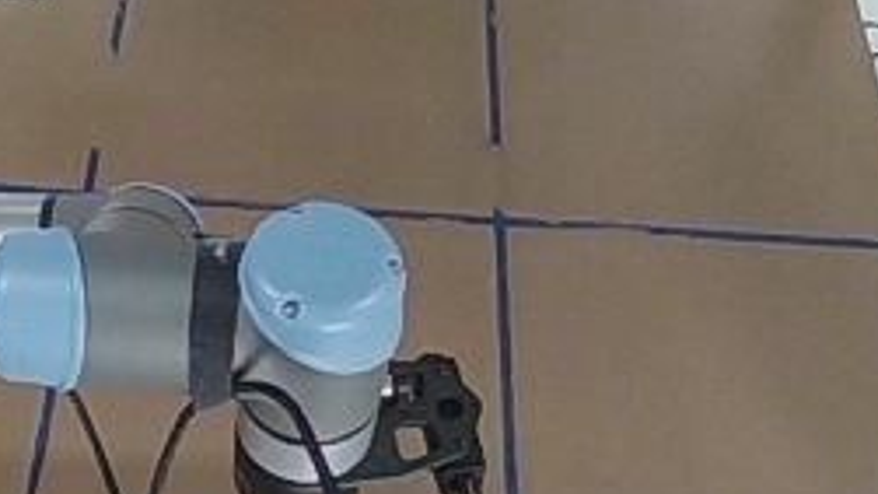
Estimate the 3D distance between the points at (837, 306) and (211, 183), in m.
0.593
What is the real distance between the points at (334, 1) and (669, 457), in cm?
60.2
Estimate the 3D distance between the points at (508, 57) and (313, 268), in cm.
84.3
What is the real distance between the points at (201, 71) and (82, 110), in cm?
13.1
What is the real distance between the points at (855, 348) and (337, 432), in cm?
71.5
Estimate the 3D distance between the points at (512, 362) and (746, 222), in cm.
28.7
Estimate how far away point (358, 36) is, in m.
1.376
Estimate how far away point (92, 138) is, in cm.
129.9
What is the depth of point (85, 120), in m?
1.310
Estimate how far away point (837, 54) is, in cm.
136.0
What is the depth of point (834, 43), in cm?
137.1
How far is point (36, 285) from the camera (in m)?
0.591
